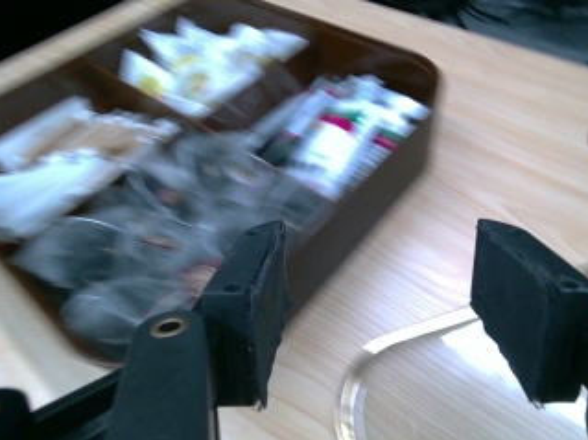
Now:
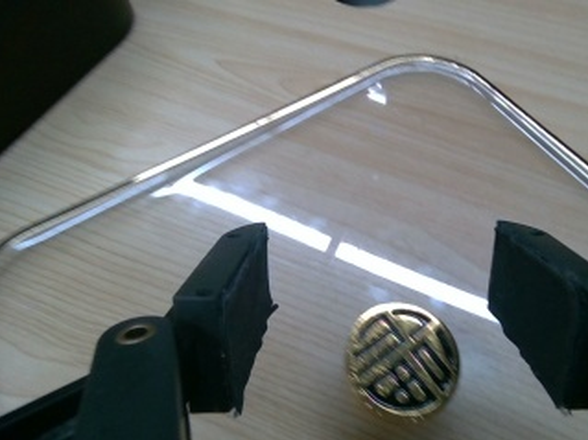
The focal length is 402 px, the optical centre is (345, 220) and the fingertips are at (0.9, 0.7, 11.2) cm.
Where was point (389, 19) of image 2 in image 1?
out of view
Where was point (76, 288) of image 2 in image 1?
[421, 395]
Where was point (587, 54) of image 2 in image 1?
out of view
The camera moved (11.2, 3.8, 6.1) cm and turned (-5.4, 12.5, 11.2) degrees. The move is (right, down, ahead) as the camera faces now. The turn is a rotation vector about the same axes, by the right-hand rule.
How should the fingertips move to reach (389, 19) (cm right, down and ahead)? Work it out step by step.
Same point in image 1: out of view, so can't triangulate
Estimated depth ≈ 24.0 cm
Right of the camera = (x - centre x) * depth / focal length = (389 - 345) * 24.0 / 402 = 2.6 cm
Down from the camera = (y - centre y) * depth / focal length = (19 - 220) * 24.0 / 402 = -12.0 cm
Offset = (right, down, depth) - fingertips = (2.6, -12.0, 24.0) - (0.9, 0.7, 11.2) = (1.7, -12.7, 12.8) cm
Would the fingertips close on that exact spot? no
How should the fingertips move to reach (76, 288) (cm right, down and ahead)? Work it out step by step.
Same point in image 1: (421, 395)
Lens distortion: small
Corrected for the turn = (421, 395) rotated by (5.4, -12.5, -11.2) degrees = (359, 340)
Parallax in x = 359 - 76 = 283 px
Pixels from centre = 359 - 345 = 14 px
Depth = (focal length * move right - pixels from centre * move ahead) / parallax = (402 * 11.2 - 14 * 6.1) / 283 = (4502.4 - 85.4) / 283 = 4417 / 283 = 15.6 cm
Right of the camera ≈ -10.6 cm
Down from the camera ≈ 2.7 cm
Offset = (right, down, depth) - fingertips = (-10.6, 2.7, 15.6) - (0.9, 0.7, 11.2) = (-11.5, 2.0, 4.4) cm
Would the fingertips close on that exact spot? no
